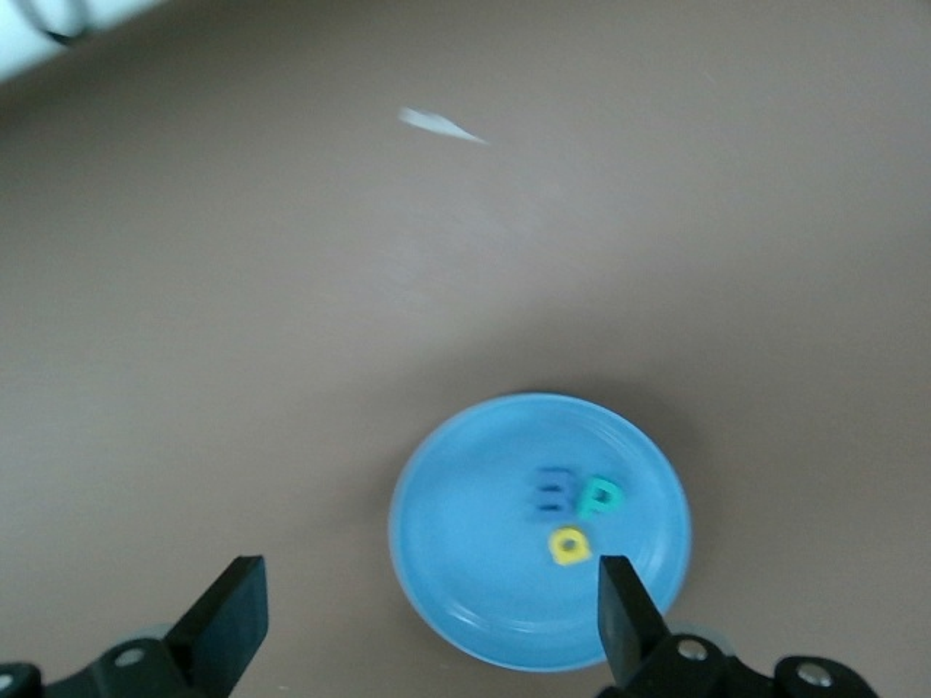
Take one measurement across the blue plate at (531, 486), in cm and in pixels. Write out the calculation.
Actual size: about 19.6 cm
Edges: (425, 619), (651, 440)
Size in the image = sqrt((651 - 425)^2 + (619 - 440)^2) = 288 px
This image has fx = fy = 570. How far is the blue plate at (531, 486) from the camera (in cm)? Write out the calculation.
Distance from the camera = focal length * actual size / size in the image = 570 * 19.6 / 288 = 38.8 cm
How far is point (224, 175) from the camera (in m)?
0.380
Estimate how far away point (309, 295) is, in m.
0.387
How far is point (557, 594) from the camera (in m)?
0.397
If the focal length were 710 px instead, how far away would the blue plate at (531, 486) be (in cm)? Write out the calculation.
Distance from the camera = focal length * actual size / size in the image = 710 * 19.6 / 288 = 48.3 cm
